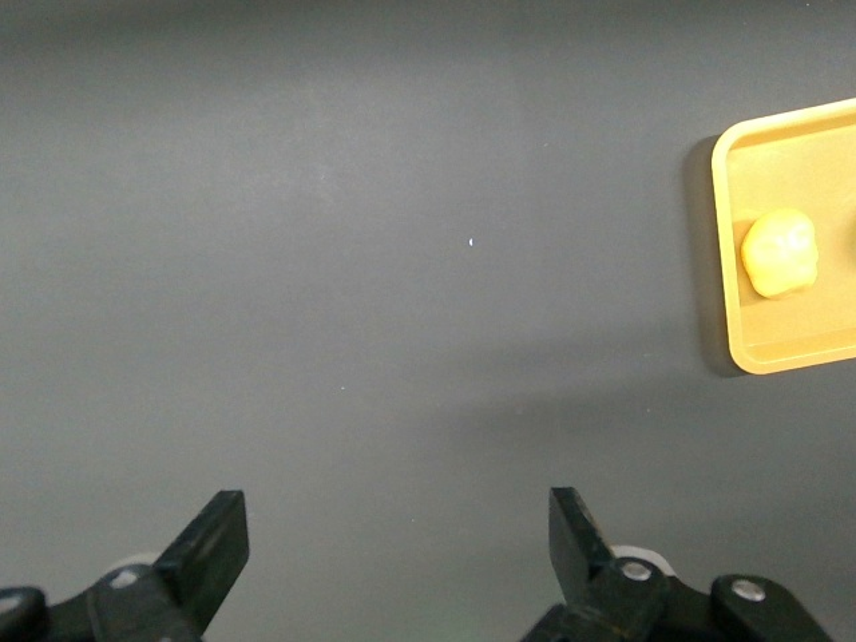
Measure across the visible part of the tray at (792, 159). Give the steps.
True size ≈ 25.9 cm
Edges: (783, 114), (783, 369)
Apparent size = 369 − 114 = 255 px
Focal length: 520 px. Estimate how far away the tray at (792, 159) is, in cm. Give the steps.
Depth = focal length × true size ÷ apparent size = 520 × 25.9 ÷ 255 = 52.8 cm
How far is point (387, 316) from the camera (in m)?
0.56
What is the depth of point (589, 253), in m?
0.55
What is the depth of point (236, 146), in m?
0.54
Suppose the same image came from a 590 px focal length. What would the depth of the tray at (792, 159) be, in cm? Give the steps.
Depth = focal length × true size ÷ apparent size = 590 × 25.9 ÷ 255 = 59.9 cm
